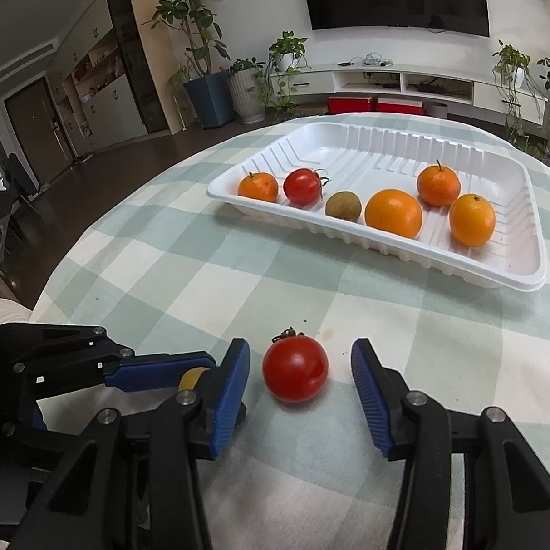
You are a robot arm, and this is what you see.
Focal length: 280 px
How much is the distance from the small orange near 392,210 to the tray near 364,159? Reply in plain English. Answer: Around 6.5 in.
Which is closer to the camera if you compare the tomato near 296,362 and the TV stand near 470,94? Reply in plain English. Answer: The nearer one is the tomato.
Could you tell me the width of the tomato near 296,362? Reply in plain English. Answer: 1.1 in or so.
